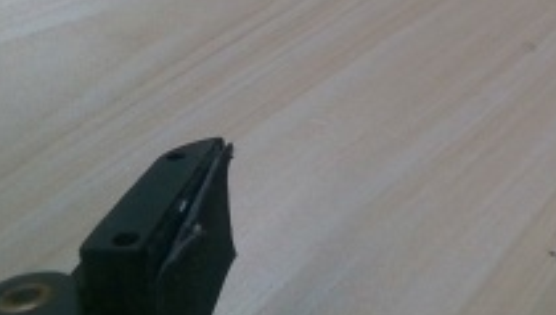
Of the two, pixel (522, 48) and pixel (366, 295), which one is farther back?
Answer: pixel (522, 48)
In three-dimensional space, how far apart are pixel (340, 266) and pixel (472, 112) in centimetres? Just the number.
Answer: 8.0
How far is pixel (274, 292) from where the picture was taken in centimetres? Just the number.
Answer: 15.6
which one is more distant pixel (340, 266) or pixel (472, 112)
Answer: pixel (472, 112)
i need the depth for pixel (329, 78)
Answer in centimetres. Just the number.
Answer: 20.1
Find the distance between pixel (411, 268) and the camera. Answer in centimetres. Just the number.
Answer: 16.4
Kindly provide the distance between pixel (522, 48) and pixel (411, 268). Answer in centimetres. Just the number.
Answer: 11.3
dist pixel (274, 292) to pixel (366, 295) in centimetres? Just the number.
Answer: 2.6
